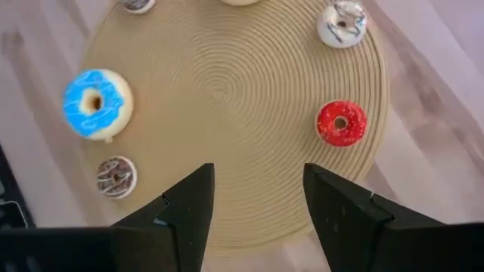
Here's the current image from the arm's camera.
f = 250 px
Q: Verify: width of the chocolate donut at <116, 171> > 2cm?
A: Yes
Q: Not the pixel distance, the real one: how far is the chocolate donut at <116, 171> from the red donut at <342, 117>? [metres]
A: 0.254m
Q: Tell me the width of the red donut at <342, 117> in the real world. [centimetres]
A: 4.8cm
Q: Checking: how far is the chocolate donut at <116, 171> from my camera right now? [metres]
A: 0.282m
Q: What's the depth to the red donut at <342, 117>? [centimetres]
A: 24.7cm
